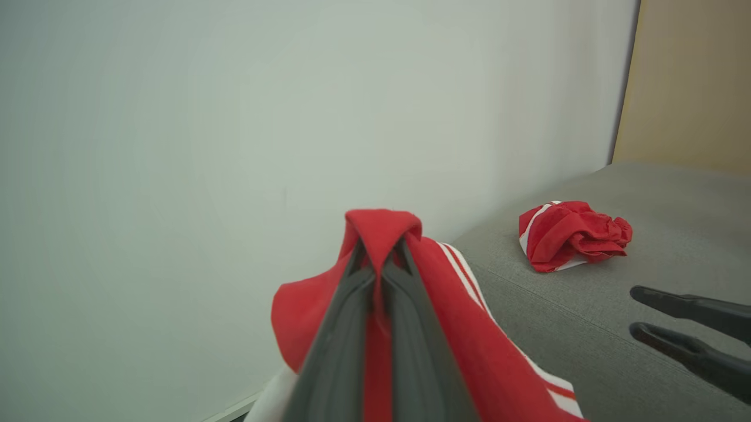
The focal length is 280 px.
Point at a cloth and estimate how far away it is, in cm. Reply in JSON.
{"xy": [572, 236], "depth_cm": 44.6}
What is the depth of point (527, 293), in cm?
47.6
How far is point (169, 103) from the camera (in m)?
0.388
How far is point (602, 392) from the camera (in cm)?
38.2
